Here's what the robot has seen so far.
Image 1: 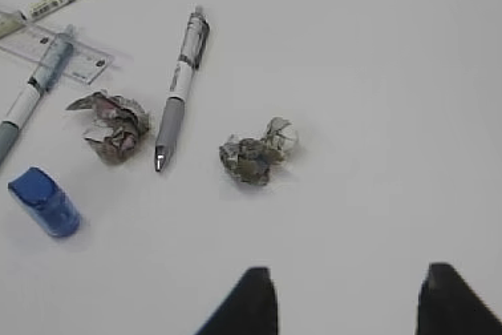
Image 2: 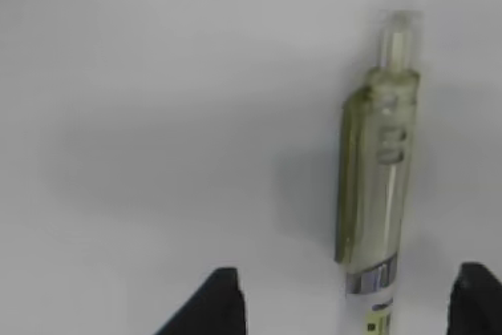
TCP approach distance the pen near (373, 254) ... 0.023 metres
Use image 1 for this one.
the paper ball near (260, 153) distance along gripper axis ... 0.257 metres
